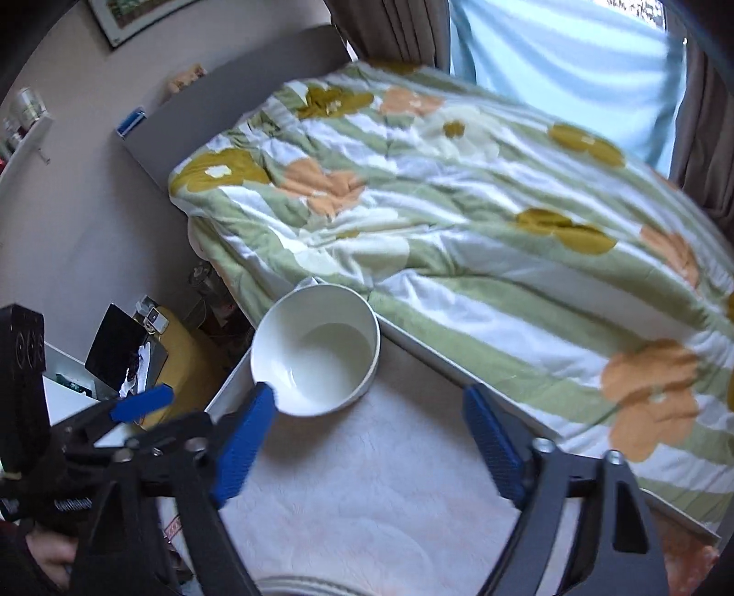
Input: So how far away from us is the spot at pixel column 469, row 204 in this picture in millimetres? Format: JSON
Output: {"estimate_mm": 585}
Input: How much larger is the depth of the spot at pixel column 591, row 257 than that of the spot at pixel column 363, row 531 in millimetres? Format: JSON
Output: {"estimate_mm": 192}
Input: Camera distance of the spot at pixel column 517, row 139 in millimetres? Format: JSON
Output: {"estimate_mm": 654}
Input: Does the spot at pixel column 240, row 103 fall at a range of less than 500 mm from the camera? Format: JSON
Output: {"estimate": false}
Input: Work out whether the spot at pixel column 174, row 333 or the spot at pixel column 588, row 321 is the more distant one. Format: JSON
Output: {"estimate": "spot at pixel column 174, row 333"}
